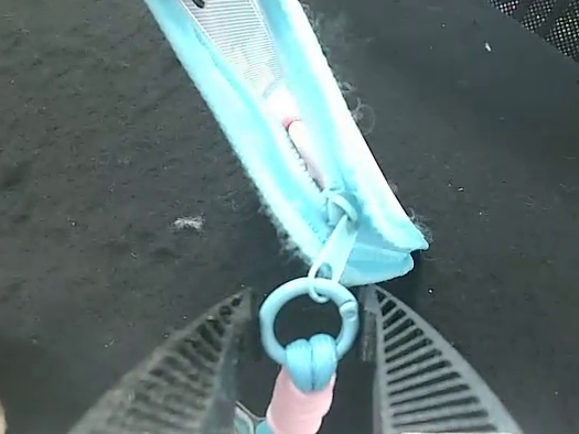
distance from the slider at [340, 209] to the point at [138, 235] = 17.4 centimetres
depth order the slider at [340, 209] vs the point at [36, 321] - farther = the point at [36, 321]
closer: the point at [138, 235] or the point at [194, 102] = the point at [138, 235]
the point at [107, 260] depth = 28.3 centimetres
